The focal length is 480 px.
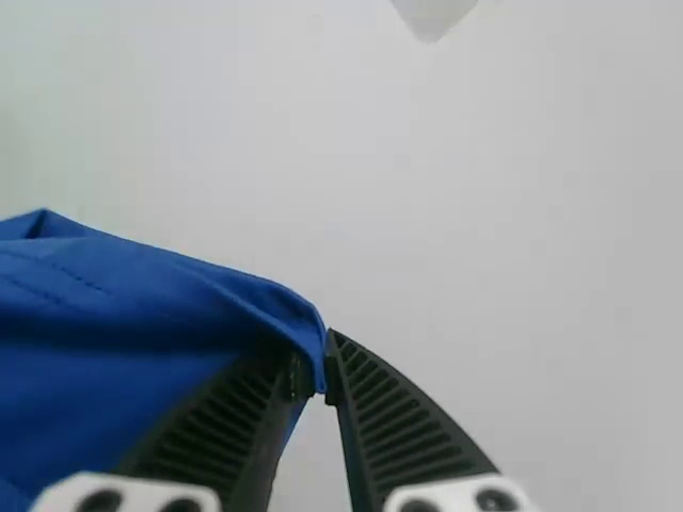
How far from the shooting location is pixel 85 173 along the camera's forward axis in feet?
0.923

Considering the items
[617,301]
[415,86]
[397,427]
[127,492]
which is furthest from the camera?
[617,301]

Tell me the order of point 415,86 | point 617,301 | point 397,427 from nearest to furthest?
1. point 397,427
2. point 415,86
3. point 617,301

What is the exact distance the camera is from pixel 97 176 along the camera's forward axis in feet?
0.926

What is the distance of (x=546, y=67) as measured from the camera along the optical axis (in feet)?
0.910

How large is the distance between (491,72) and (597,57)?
0.060 meters

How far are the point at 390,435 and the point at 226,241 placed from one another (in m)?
0.227

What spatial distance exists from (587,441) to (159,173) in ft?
1.094

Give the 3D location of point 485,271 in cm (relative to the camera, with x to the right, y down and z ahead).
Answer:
(8.5, 0.9, 30.6)

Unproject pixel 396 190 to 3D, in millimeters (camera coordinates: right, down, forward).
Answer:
(27, -40, 292)

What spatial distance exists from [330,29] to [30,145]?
7.16 inches

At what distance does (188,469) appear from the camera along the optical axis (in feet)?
0.261

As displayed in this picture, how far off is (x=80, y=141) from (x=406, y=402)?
0.261 meters

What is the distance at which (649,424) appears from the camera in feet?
1.105

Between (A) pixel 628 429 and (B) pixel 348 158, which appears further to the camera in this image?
(A) pixel 628 429

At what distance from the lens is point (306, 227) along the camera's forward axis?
297 millimetres

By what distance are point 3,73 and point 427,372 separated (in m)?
0.304

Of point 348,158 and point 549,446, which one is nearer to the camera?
point 348,158

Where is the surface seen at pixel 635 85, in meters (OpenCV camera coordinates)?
(0.165, -0.100, 0.281)

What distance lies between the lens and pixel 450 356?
0.317 meters

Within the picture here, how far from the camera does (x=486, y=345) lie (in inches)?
12.49

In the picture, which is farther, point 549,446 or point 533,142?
point 549,446

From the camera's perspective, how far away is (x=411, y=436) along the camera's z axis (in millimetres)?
90
